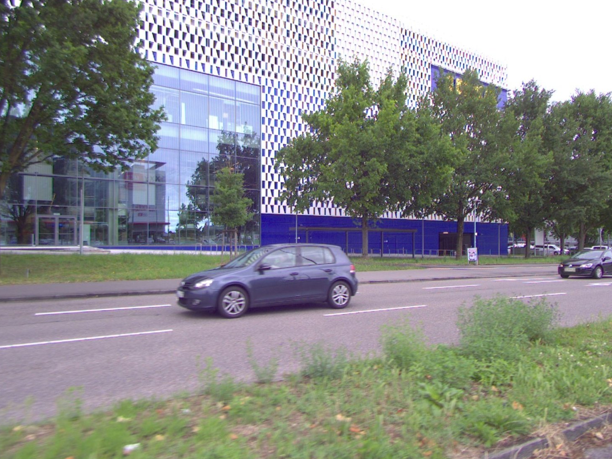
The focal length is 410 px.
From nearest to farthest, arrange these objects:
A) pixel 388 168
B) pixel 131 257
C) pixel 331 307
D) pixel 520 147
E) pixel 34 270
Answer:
pixel 331 307 → pixel 34 270 → pixel 131 257 → pixel 388 168 → pixel 520 147

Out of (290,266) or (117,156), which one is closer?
(290,266)

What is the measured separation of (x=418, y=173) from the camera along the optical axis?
27.9 metres

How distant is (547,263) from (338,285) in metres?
26.5

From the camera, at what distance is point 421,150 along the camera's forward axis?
3042 cm

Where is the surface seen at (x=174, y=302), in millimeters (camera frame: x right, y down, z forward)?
(-3282, 1751, 10152)

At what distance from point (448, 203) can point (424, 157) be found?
813 cm

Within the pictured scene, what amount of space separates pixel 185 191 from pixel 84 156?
32.1 metres

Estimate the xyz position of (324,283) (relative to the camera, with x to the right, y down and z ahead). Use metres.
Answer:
(0.42, 1.16, 9.24)

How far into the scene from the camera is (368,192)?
29494 millimetres

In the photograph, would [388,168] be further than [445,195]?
No

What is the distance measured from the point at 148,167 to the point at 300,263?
95.8 feet

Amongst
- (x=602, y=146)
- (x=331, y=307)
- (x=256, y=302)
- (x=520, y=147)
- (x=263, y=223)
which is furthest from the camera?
(x=602, y=146)

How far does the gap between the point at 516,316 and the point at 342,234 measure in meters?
41.4

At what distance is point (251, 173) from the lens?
46492mm

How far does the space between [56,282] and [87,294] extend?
268 cm

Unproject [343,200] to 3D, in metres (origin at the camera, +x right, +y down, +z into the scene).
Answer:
(2.96, -2.26, 33.06)

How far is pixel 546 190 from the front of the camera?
147 feet

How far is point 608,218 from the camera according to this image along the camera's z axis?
53.4m

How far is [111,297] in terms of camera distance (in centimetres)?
1150

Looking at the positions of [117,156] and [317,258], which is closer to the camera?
[317,258]

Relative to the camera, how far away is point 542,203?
44534 millimetres

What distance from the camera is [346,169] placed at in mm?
27247
